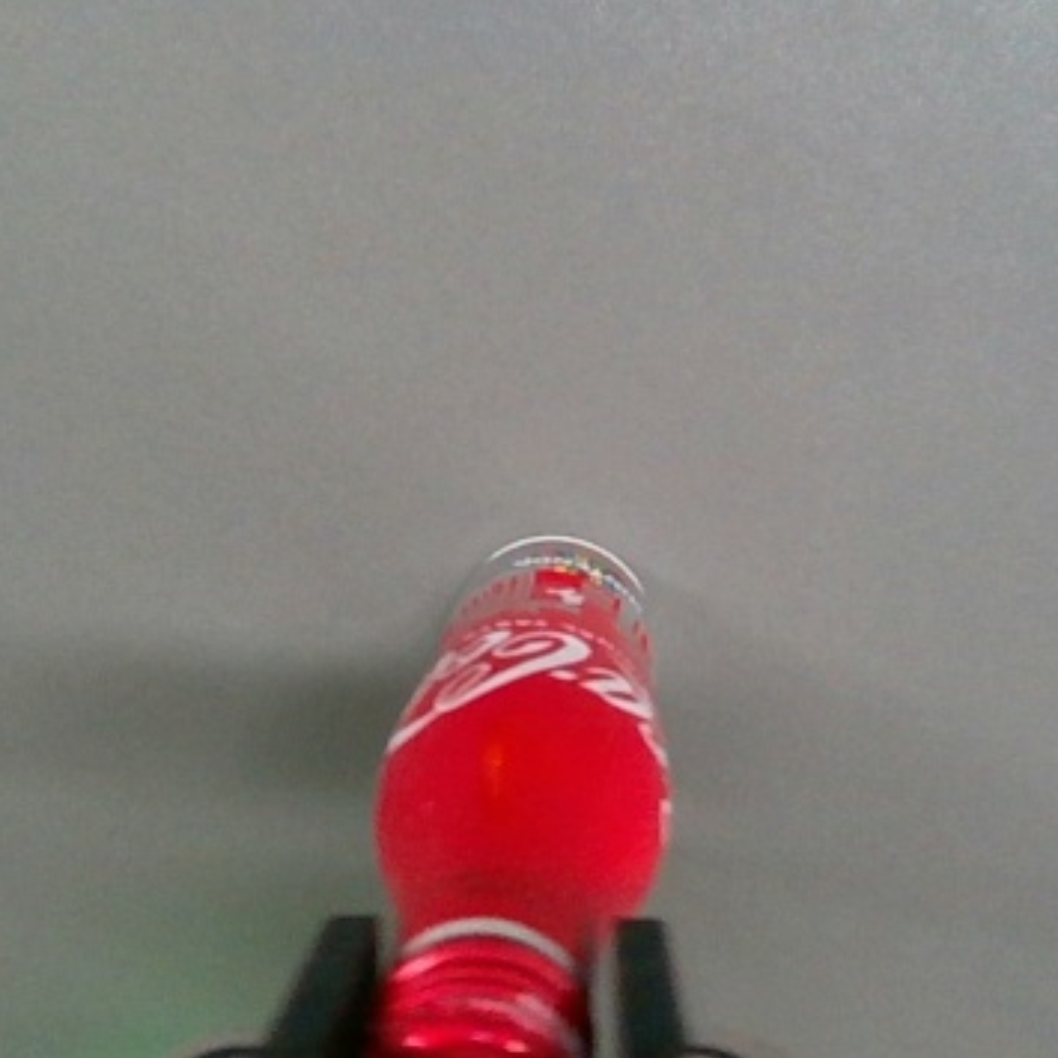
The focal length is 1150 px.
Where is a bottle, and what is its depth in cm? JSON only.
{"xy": [514, 770], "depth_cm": 16.6}
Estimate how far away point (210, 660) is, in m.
0.309
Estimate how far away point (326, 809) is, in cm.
32.0
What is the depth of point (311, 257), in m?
0.281
